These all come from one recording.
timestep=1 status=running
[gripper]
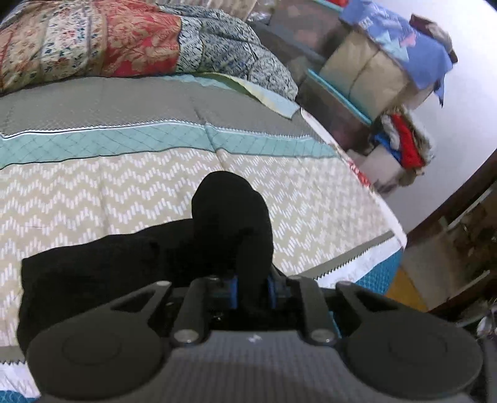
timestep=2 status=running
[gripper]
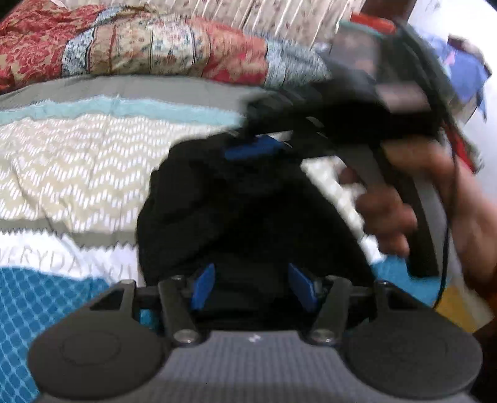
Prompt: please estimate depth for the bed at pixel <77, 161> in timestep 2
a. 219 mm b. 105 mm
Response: a.

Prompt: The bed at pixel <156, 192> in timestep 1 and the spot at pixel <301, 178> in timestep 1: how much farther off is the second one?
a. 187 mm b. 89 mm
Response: a.

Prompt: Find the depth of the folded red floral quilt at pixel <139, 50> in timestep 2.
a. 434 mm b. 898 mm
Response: a.

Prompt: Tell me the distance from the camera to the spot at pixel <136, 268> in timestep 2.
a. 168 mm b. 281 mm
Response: a.

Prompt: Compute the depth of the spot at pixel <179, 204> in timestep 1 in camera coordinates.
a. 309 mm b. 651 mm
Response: a.

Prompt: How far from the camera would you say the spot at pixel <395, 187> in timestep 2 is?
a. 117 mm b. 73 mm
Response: a.

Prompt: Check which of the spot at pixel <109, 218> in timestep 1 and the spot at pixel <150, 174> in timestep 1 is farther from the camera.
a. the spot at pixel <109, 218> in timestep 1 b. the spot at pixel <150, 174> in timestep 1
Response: b.

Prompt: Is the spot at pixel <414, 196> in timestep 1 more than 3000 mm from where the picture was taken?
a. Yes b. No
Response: b.

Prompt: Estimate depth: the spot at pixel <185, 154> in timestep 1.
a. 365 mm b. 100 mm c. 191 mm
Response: a.

